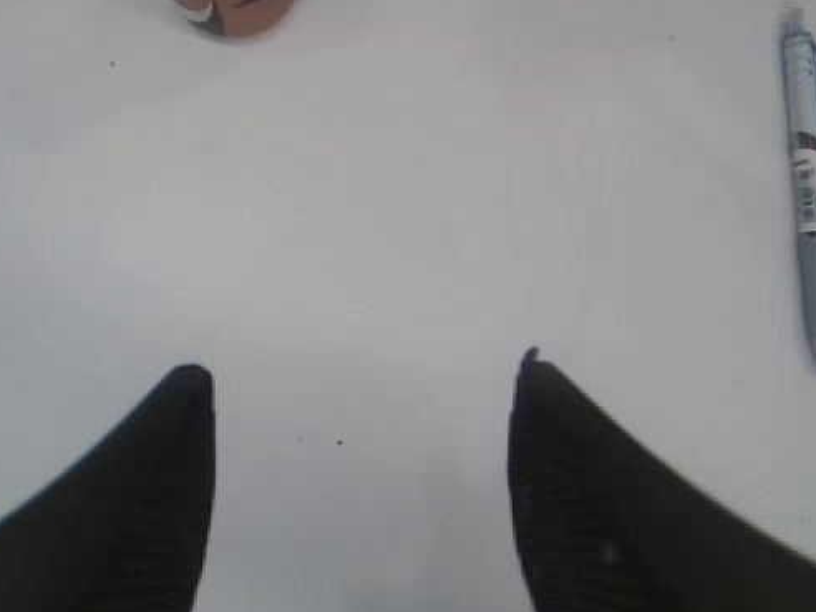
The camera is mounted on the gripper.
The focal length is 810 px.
Tell me how much farther the gripper must advance to line up with the pen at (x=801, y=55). In millimeters, please. Just the number.
Answer: 238
Q: lateral offset of the pen from the end effector's fingertips. In millimeters, please. Just the number. Count right as positive.
Answer: 183
